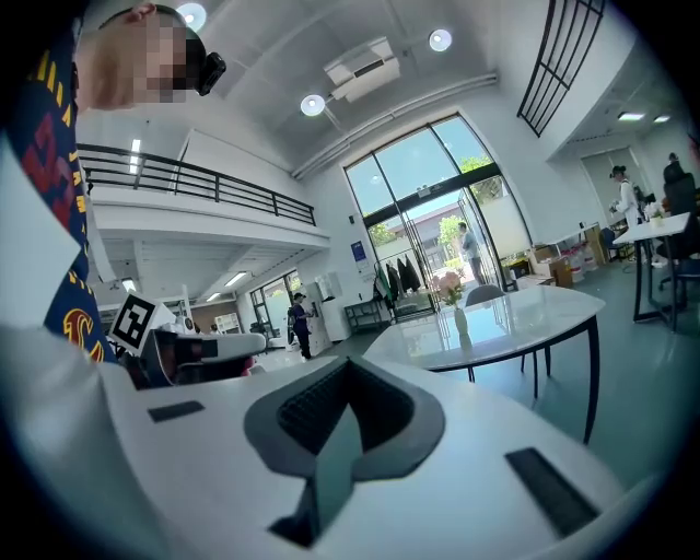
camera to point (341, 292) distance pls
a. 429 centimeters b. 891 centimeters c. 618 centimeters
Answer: a
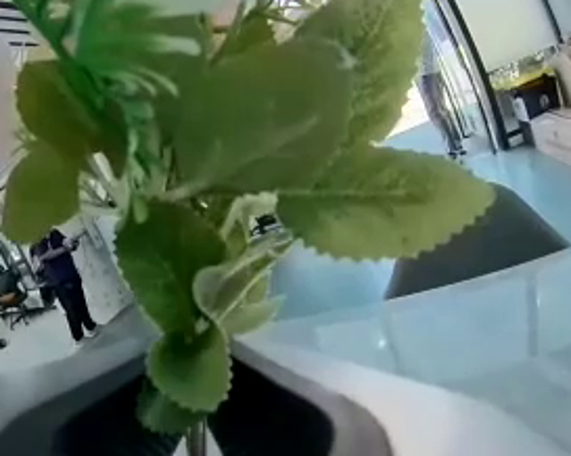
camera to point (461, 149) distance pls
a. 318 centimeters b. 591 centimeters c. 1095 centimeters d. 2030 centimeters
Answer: a
